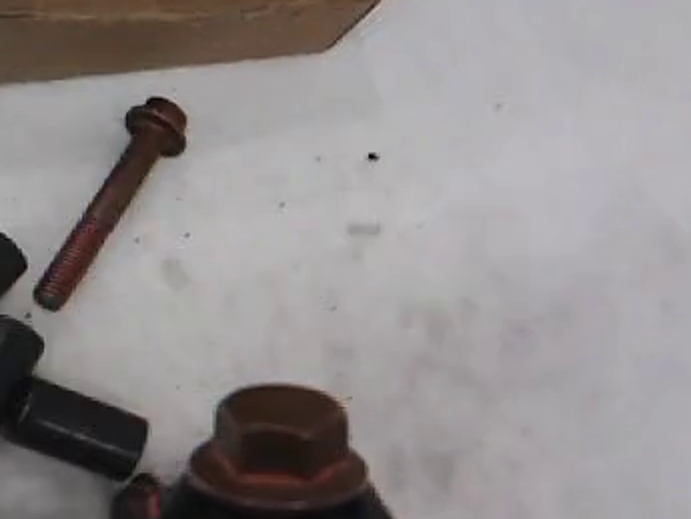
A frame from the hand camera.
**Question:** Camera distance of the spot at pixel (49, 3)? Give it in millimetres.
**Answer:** 285 millimetres

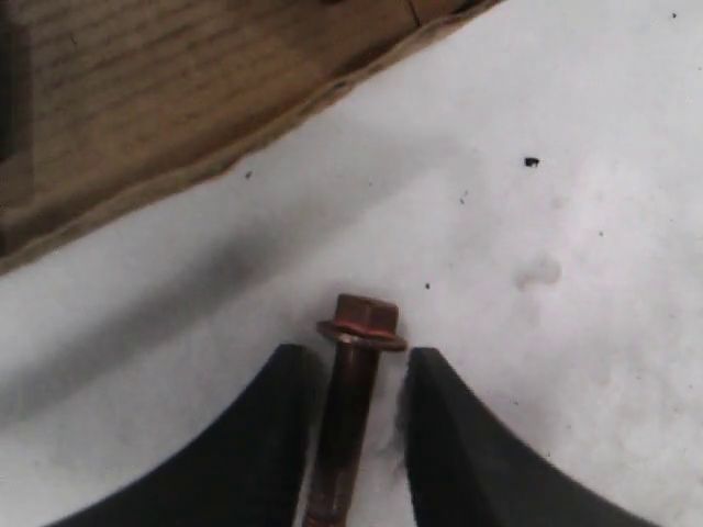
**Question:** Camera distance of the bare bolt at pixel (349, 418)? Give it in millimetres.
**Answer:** 112 millimetres

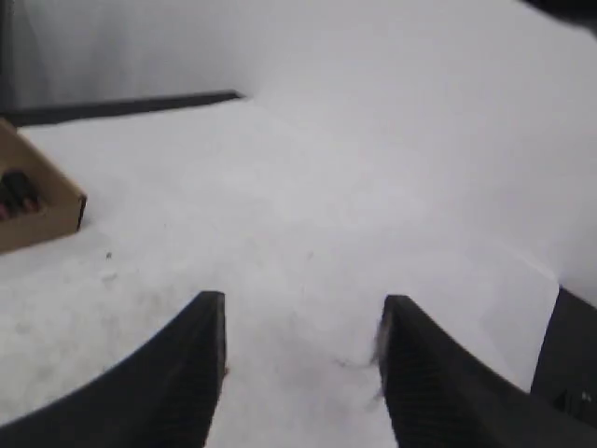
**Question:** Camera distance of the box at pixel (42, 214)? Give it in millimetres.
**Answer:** 378 millimetres

